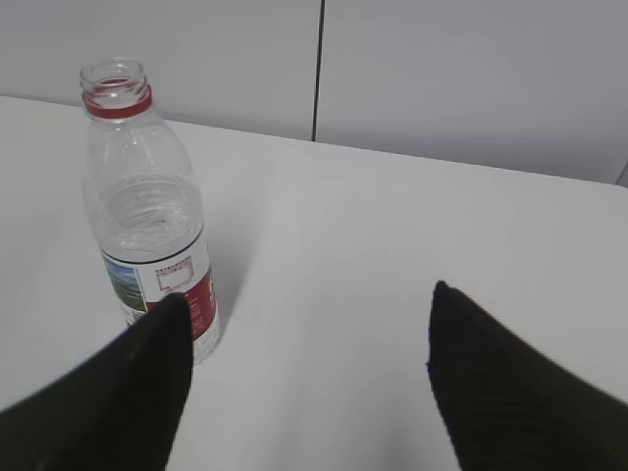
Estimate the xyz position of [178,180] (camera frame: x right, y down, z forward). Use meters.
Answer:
(-0.077, -0.021, 0.269)

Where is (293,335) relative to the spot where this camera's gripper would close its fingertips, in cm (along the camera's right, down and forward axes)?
(-1.7, 6.9, 26.5)

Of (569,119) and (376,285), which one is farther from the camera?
(569,119)

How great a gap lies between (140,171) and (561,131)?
1.591 feet

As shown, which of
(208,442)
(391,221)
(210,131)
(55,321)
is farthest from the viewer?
(210,131)

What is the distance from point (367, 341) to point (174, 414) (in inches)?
11.68

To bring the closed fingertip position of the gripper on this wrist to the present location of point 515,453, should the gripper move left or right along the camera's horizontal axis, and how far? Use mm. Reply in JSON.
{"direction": "right", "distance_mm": 32}

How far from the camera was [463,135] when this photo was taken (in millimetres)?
575

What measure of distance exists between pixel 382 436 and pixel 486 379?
10.78 inches

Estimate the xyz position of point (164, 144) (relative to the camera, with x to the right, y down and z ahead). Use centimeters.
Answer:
(-8.1, -3.9, 25.7)

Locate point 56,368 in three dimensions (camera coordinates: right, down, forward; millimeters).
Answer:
(-190, 110, 355)

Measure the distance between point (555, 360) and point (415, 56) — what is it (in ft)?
1.062

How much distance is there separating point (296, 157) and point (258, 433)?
1.040ft

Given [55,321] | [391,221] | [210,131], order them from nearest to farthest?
[55,321] < [391,221] < [210,131]

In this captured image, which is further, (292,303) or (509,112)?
(509,112)

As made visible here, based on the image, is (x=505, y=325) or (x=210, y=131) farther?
(x=210, y=131)

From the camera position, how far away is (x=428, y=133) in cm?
57.9

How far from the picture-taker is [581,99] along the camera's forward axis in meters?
0.524

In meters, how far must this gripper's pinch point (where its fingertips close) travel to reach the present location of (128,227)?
0.177

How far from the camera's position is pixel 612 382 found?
373 millimetres

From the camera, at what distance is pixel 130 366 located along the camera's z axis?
0.275 ft

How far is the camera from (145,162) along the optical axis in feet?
0.825

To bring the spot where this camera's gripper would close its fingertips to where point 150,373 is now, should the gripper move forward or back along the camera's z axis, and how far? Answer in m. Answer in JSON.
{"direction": "back", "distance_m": 0.031}

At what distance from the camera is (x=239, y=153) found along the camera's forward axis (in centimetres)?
55.9

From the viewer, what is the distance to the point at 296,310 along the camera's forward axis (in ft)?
1.326

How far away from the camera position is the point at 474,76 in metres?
0.521

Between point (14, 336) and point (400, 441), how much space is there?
0.298m
